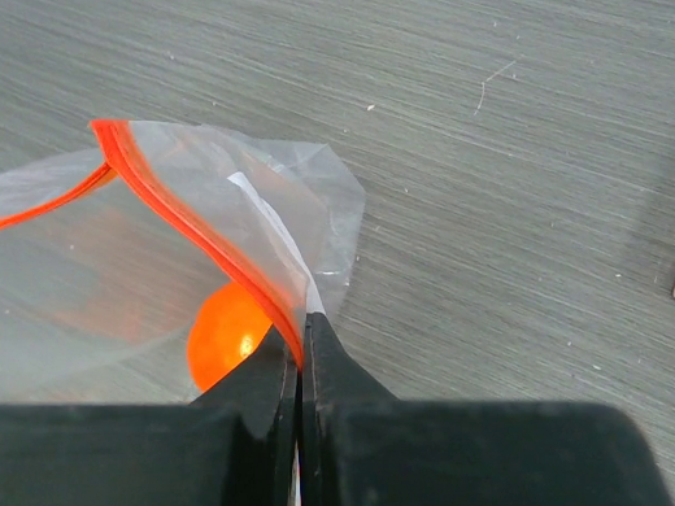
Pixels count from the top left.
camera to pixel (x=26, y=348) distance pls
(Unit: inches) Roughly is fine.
15 inches or so.
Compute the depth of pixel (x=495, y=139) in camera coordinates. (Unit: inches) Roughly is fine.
It's 15 inches away.
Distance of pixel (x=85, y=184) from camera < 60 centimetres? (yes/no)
Yes.
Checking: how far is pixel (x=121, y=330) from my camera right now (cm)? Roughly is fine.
Close to 38 centimetres.
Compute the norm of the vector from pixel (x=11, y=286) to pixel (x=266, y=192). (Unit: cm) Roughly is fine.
Somewhere around 23 centimetres.
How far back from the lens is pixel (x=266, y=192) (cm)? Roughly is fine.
Maybe 40 centimetres.
